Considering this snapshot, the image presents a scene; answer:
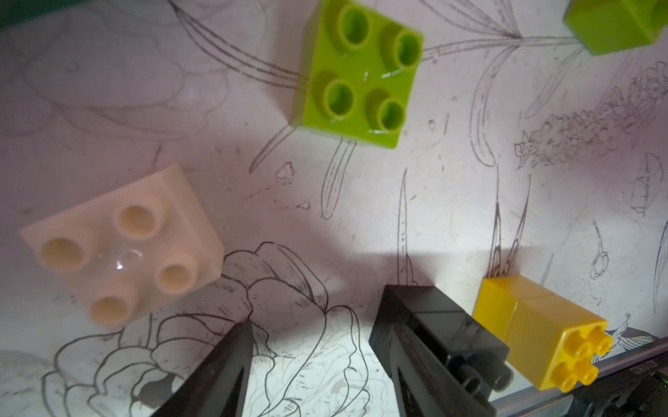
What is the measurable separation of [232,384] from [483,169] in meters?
0.13

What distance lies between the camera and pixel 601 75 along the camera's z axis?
12.2 cm

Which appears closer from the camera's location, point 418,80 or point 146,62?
point 146,62

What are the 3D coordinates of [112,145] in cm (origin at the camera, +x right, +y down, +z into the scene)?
(-6.2, -1.6, 6.8)

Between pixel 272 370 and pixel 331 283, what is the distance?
4.6 centimetres

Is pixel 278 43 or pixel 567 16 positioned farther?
pixel 567 16

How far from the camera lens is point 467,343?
0.08 m

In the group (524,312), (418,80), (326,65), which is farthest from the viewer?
(524,312)

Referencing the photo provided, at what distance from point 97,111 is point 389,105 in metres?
0.08

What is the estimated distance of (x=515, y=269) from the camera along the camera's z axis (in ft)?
0.47

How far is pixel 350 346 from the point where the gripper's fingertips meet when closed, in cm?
2.9

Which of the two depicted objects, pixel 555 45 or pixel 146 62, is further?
pixel 555 45

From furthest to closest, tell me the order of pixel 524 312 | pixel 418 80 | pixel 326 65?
pixel 524 312
pixel 418 80
pixel 326 65

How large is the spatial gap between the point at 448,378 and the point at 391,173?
6.8cm

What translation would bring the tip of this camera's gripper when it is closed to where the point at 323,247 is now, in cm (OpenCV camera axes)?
(0.0, -3.4, 0.3)

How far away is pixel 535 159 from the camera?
12.2cm

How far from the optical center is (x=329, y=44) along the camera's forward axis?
6.1 cm

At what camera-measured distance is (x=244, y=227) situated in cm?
8.6

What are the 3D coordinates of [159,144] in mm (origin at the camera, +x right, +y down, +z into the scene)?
(-50, -17, 72)

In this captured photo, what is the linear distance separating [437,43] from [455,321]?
103 millimetres

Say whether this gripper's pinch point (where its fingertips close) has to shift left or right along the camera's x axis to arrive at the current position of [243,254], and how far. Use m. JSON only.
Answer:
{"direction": "left", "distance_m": 0.030}

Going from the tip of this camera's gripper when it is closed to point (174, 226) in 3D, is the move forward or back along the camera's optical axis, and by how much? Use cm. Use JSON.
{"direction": "back", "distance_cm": 3.5}

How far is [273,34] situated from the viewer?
0.241 feet

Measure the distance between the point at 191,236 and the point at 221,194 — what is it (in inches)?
0.85

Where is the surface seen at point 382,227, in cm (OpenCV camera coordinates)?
(2.6, 0.9, 10.4)

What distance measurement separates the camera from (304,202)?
0.09 metres

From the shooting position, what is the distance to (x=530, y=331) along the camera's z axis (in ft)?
0.36
